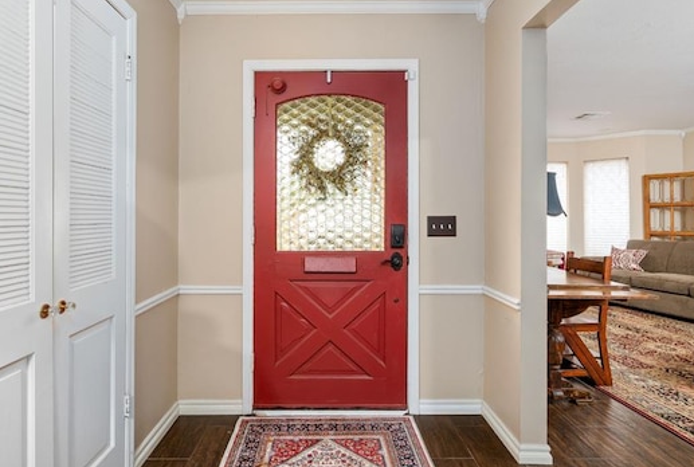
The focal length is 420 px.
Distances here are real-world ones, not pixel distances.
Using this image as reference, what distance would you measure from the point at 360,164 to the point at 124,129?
142 centimetres

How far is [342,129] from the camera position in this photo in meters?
2.80

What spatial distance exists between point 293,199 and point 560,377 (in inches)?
91.8

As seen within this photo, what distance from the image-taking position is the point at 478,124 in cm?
280

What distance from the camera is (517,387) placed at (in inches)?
92.5

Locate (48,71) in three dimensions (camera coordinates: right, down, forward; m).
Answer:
(-1.05, -0.57, 1.45)

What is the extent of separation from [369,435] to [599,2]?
3.13 metres

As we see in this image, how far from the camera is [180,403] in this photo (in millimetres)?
2759

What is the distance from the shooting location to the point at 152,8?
2290mm

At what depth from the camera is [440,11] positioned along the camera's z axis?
2755 mm

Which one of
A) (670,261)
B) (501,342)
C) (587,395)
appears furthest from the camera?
(670,261)

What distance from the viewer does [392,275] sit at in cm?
281

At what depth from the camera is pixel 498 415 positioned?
259cm

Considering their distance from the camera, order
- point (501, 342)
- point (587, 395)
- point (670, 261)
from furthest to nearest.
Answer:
point (670, 261) > point (587, 395) > point (501, 342)

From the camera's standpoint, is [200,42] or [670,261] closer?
[200,42]

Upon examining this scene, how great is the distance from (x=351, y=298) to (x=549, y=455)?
1371 mm

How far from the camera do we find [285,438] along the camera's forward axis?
97.5 inches

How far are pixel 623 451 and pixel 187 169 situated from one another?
3051 millimetres

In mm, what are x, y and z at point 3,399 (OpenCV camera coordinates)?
(-1059, 510, 1285)

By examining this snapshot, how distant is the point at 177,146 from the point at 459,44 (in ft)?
6.44

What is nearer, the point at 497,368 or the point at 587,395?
the point at 497,368

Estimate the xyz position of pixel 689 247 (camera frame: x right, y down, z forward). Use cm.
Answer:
(462, 18, 591)
